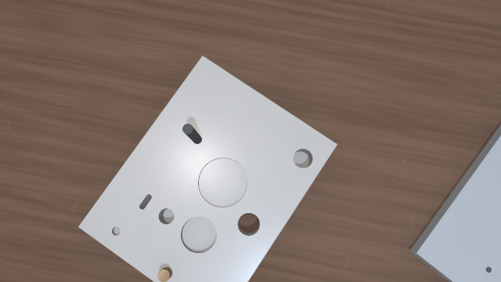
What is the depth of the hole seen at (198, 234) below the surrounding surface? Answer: 0.006 m
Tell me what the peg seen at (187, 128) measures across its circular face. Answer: 0.007 m
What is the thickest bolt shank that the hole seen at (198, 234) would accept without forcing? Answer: 0.027 m
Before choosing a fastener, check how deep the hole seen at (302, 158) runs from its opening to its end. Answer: 0.017 m
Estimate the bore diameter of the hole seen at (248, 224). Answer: 0.017 m
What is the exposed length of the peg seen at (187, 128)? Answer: 0.047 m
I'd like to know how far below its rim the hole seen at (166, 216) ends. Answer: 0.016 m
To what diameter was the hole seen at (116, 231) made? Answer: 0.007 m
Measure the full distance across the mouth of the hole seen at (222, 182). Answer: 0.038 m
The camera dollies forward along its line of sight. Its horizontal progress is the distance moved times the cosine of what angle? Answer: 82 deg
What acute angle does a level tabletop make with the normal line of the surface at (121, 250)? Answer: 90 deg
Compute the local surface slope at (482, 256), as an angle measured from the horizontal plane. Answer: 0 deg
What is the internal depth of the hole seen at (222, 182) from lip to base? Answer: 0.003 m
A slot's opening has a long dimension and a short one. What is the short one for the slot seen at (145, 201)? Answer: 0.004 m
